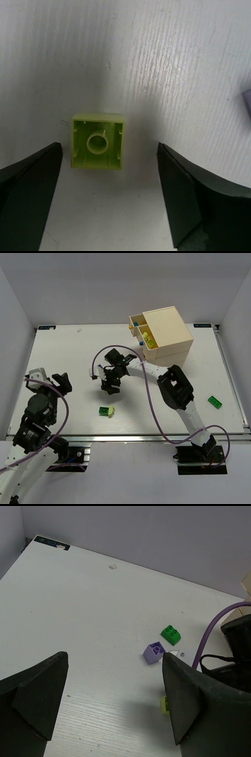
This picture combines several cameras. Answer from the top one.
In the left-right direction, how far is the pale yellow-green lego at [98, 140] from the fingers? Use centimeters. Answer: Left: 0.6 cm
